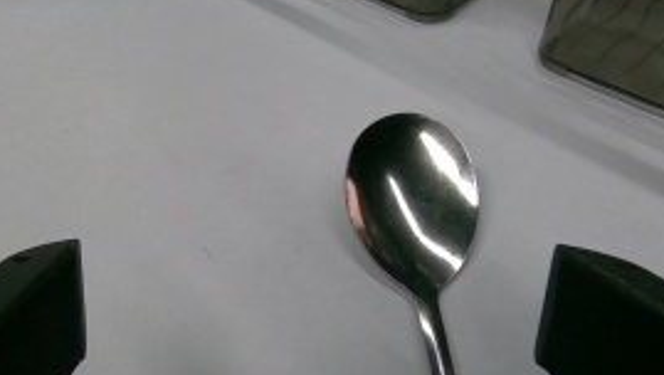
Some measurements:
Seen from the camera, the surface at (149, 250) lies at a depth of 0.151 meters.
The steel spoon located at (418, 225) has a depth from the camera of 0.145 meters.
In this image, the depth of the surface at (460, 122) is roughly 0.182 meters.
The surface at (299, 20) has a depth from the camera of 0.226 meters.
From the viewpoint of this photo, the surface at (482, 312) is 0.137 meters away.
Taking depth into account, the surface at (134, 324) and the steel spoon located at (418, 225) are 0.080 meters apart.
